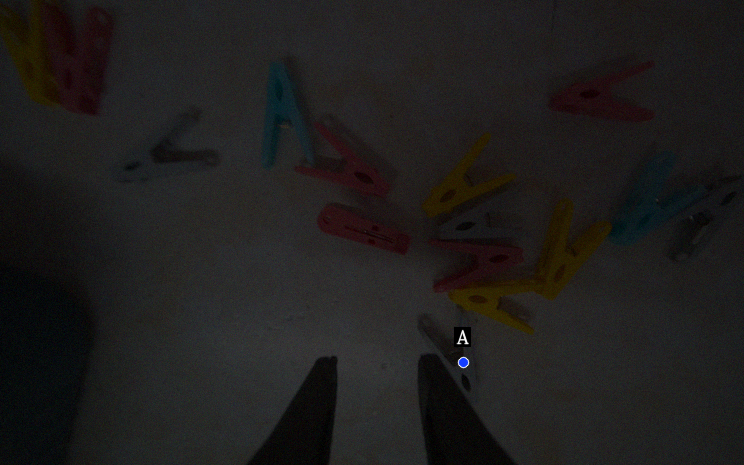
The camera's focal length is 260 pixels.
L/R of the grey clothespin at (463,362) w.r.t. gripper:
right
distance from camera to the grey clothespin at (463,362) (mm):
165
